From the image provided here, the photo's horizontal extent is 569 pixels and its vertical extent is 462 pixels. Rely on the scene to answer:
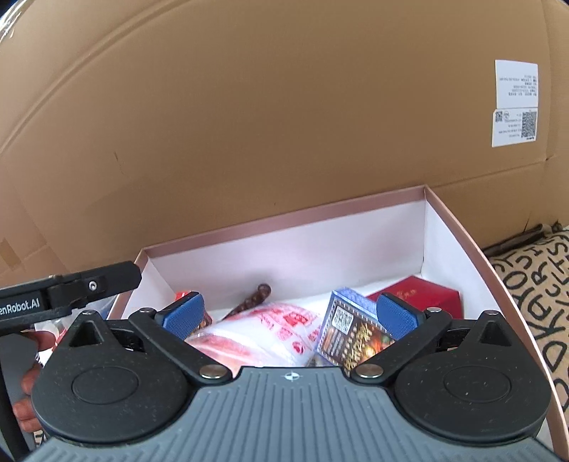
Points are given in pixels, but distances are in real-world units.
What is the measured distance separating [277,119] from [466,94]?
17.1cm

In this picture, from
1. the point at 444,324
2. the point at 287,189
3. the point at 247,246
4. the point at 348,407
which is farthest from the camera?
the point at 247,246

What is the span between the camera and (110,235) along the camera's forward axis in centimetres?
25.7

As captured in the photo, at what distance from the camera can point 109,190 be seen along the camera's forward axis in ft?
0.733

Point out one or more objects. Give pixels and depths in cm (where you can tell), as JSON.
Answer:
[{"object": "blue card pack", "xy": [352, 327], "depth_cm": 17.8}, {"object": "pink-rimmed white box", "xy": [285, 217], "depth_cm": 24.6}, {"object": "red box", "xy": [420, 297], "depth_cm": 20.2}, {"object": "lettered fabric", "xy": [533, 284]}, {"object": "brown bead string", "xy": [254, 299]}]

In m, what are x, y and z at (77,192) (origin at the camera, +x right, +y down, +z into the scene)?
(-0.238, -0.042, 0.221)

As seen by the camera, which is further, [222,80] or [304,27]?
[222,80]

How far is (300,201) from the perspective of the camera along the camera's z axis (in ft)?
0.788

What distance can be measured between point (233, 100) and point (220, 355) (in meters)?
0.199

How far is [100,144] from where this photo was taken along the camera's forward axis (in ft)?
0.634

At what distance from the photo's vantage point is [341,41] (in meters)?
0.157

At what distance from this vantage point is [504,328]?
0.065 metres

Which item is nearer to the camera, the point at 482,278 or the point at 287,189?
the point at 482,278

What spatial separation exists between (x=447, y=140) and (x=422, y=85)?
0.192 ft

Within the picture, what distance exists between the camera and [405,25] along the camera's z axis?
0.146 m

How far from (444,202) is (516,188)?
4.65 inches

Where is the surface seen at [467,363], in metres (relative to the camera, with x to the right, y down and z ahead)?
(0.044, 0.034, 0.050)

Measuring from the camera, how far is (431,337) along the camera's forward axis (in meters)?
0.069
